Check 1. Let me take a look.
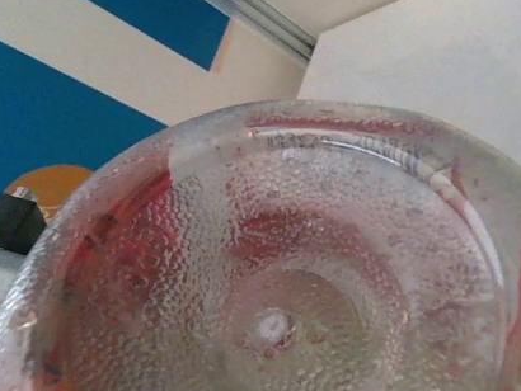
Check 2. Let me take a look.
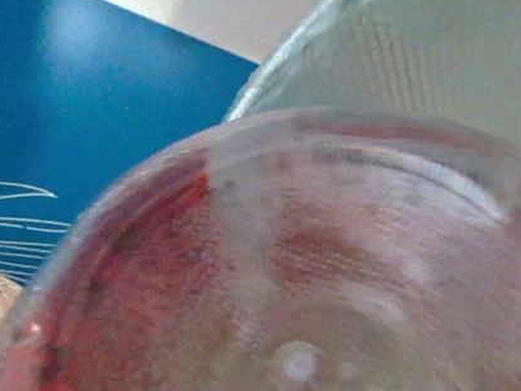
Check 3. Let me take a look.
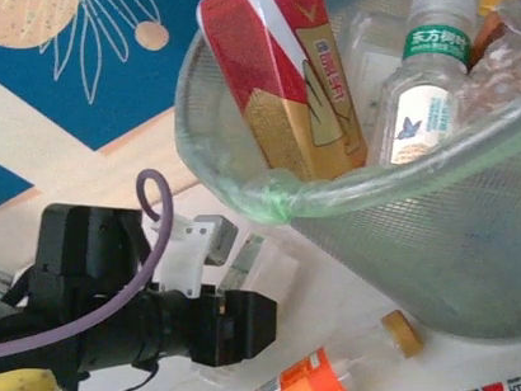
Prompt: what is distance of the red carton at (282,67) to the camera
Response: 289 millimetres.

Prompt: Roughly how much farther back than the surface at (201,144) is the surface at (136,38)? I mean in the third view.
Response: 281 millimetres.

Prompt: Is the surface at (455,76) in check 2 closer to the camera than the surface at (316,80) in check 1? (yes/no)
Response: Yes.

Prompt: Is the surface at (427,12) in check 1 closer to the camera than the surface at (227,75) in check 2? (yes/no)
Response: No.

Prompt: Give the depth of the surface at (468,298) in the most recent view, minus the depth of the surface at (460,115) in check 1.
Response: -189 millimetres.

